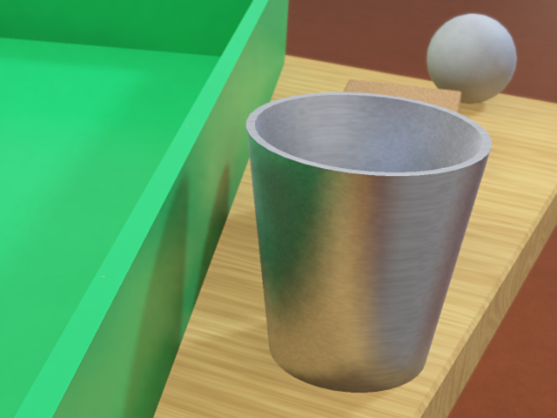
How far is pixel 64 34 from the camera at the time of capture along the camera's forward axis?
783 millimetres

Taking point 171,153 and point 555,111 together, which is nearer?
point 171,153

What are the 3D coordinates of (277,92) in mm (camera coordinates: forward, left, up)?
(719, 1, 75)

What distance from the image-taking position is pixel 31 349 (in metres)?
0.407

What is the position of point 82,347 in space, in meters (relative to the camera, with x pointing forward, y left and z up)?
(0.273, 0.048, -0.034)

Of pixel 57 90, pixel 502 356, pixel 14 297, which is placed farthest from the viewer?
pixel 502 356

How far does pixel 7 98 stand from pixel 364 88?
214mm

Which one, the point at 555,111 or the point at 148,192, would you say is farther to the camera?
the point at 555,111

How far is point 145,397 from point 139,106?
33.4 centimetres

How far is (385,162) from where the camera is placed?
17.02 inches

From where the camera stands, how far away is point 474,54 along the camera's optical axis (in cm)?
68.5

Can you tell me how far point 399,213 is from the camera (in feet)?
1.181

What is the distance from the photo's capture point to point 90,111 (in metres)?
0.655

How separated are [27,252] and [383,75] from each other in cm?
35.8

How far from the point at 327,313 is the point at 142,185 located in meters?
0.199

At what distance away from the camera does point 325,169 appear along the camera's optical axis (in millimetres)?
354

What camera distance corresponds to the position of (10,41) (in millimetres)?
782

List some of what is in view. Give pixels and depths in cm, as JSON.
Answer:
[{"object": "ball", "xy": [472, 57], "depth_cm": 68.6}]
